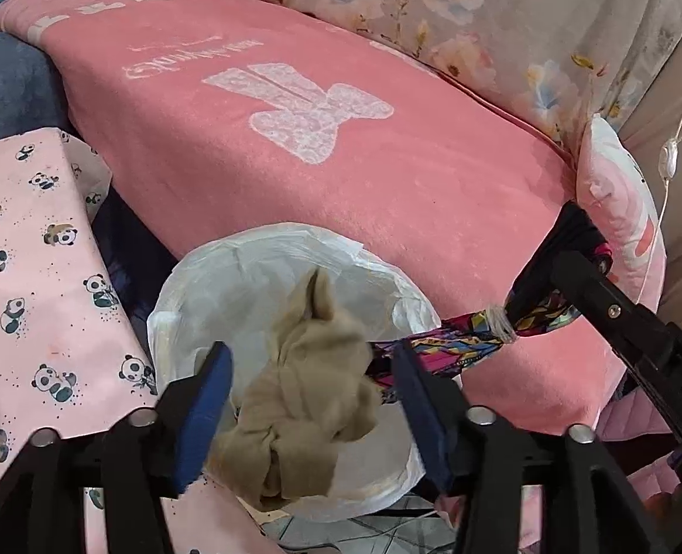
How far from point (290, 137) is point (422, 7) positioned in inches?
25.47

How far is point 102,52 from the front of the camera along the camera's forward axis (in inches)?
15.27

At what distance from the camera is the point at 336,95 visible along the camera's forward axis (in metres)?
0.516

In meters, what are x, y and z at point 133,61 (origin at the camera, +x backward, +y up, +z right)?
(-0.389, 0.309, -0.297)

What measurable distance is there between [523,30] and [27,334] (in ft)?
3.320

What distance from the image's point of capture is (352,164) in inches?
16.18

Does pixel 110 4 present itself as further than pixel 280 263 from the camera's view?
Yes

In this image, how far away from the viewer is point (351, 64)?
631 millimetres

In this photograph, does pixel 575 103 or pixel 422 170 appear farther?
pixel 575 103

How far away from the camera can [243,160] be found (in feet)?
1.197

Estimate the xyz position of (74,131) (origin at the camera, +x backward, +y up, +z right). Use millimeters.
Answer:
(-556, 298, -553)

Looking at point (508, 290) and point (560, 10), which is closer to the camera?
point (508, 290)

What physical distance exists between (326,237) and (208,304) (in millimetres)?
130

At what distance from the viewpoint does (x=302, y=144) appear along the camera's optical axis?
15.46 inches

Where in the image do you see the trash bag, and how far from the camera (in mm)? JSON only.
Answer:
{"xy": [191, 294], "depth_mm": 273}

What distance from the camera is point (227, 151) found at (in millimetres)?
366

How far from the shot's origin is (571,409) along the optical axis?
1.143 ft

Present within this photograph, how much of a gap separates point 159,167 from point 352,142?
0.262 m
